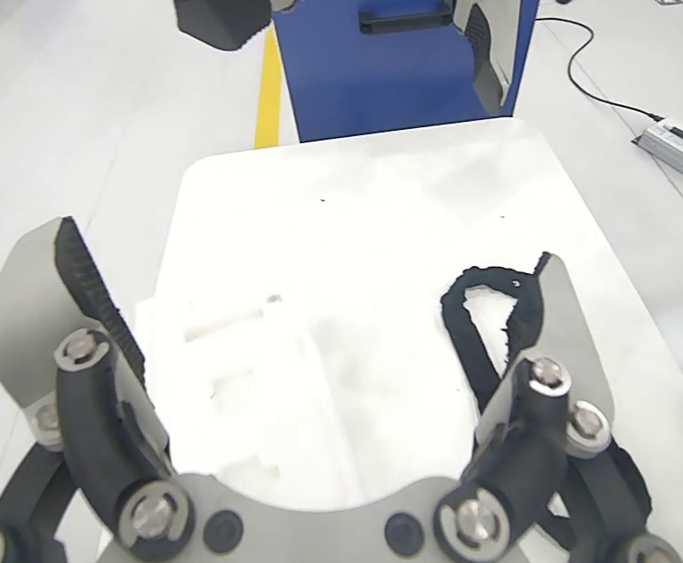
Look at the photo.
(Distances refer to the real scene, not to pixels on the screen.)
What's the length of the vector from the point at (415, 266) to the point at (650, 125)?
Measured in 3D, the distance from the point at (415, 266) to the point at (650, 125) is 138.0 cm.
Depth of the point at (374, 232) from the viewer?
Looking through the camera, the point at (374, 232) is about 59.3 cm away.
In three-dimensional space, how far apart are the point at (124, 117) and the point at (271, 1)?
The actual distance between the point at (124, 117) and the point at (271, 1) is close to 201.9 cm.
